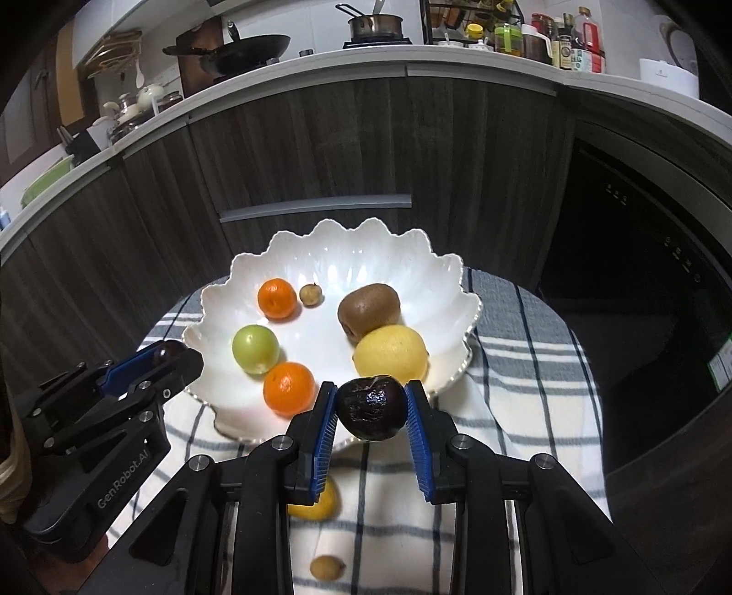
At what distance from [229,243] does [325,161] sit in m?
0.431

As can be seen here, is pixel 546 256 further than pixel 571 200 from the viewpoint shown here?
Yes

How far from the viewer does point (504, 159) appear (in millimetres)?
549

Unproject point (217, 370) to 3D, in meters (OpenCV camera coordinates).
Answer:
(-0.149, 0.055, 0.245)

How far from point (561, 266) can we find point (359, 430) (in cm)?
73.2

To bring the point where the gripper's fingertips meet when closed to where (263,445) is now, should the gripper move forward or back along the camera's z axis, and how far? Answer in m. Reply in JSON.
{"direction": "back", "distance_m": 0.056}

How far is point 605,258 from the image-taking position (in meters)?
0.409

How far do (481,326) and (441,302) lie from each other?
2.45 inches

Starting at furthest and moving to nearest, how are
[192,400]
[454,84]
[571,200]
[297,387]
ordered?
[571,200] > [454,84] > [192,400] > [297,387]

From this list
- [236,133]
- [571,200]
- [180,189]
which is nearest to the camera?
[571,200]

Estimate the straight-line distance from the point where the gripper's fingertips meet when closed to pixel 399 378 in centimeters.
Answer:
9.0

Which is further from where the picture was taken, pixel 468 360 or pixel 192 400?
pixel 192 400

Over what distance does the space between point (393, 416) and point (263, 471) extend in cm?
6.1

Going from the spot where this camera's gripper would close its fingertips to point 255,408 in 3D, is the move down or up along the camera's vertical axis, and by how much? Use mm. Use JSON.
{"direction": "down", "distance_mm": 49}

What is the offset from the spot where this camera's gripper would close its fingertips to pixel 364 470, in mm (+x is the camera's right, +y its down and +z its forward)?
(-6, 90, 77)

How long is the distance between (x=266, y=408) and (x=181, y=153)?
2.625ft

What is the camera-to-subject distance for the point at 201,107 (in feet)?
1.604

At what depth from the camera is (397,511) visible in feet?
0.586

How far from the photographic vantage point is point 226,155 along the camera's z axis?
0.606 m

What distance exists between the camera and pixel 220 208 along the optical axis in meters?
0.732

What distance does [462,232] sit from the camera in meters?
0.720

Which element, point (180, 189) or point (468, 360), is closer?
point (468, 360)

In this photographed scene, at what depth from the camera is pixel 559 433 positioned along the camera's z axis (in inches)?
7.84

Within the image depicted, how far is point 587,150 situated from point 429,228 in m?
0.469

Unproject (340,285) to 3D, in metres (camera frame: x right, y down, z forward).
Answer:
(-0.037, -0.036, 0.347)

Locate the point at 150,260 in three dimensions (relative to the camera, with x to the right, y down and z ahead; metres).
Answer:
(-0.853, -0.211, 0.838)

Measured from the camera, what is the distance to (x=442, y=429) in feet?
0.276
